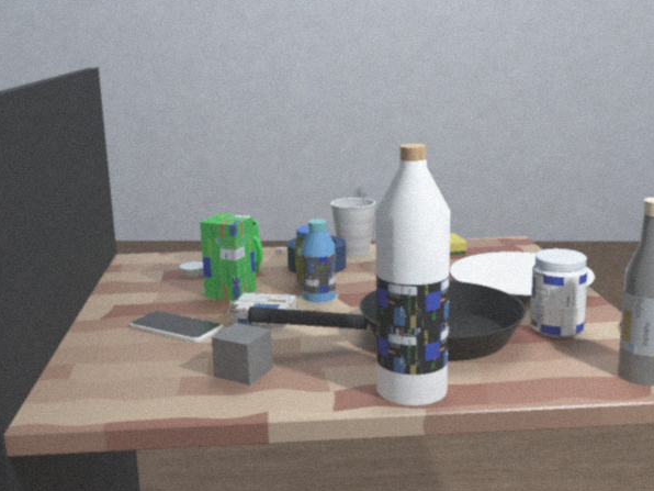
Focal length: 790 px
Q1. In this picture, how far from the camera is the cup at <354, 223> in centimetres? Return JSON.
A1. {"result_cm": 155}

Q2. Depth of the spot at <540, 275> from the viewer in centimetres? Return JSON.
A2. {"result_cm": 115}

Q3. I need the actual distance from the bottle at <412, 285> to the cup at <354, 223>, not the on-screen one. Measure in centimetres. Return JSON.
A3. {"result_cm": 63}

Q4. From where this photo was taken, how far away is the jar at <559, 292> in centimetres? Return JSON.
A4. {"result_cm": 114}

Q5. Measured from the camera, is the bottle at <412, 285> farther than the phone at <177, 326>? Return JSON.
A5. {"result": false}

